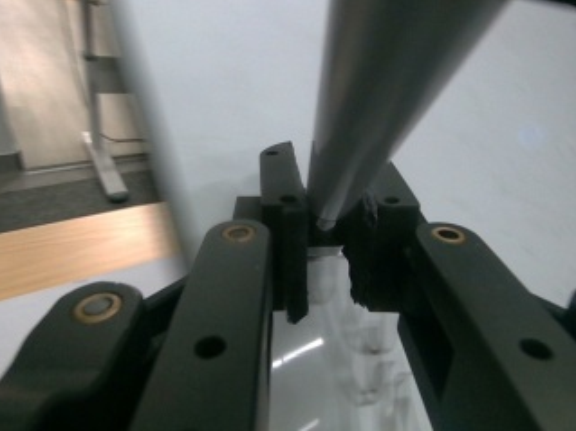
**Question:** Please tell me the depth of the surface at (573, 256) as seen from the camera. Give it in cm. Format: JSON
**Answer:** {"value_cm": 20.8}

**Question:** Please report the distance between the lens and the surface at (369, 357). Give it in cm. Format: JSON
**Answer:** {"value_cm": 12.4}

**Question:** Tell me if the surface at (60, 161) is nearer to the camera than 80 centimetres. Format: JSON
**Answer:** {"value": false}

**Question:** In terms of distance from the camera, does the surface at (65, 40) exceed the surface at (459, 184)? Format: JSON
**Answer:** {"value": true}

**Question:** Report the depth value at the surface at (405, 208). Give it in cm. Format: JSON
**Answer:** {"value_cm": 8.5}

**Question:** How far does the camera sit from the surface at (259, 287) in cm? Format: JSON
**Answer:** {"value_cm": 6.5}

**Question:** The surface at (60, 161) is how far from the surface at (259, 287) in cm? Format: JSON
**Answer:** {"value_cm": 167.7}

